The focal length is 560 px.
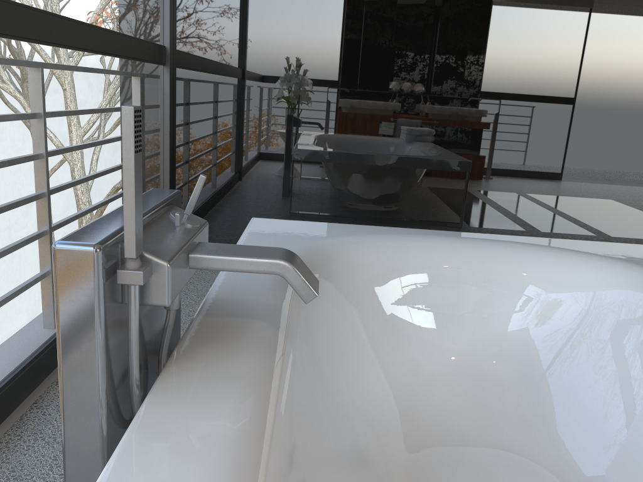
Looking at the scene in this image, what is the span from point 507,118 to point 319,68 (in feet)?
3.29

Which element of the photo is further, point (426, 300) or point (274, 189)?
point (274, 189)

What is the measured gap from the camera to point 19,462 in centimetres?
134

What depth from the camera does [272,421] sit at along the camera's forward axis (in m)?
0.75

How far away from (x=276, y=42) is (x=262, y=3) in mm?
194

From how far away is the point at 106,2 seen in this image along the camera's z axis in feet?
35.0

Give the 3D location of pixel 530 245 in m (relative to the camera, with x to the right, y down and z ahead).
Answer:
(0.64, 0.03, 1.71)

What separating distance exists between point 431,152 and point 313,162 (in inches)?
24.4

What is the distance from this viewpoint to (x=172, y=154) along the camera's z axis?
9.60 feet

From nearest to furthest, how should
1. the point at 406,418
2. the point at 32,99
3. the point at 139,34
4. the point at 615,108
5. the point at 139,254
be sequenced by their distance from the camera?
1. the point at 139,254
2. the point at 406,418
3. the point at 615,108
4. the point at 32,99
5. the point at 139,34

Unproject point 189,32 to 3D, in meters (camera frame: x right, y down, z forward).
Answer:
(-0.66, -1.01, 2.79)

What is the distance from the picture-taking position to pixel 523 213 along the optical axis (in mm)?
3002

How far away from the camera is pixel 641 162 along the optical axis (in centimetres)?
293

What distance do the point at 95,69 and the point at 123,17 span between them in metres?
0.86

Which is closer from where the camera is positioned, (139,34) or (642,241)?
(642,241)

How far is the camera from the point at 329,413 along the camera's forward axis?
1192mm

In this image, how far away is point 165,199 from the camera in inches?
37.9

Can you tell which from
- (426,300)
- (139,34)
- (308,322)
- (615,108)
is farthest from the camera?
(139,34)

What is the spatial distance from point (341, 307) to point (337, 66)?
1.68 meters

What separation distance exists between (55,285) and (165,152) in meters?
2.29

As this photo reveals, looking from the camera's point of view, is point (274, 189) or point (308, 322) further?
point (274, 189)

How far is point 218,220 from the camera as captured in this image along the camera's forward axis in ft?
9.92

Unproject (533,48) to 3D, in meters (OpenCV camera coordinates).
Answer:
(1.06, -0.94, 2.79)
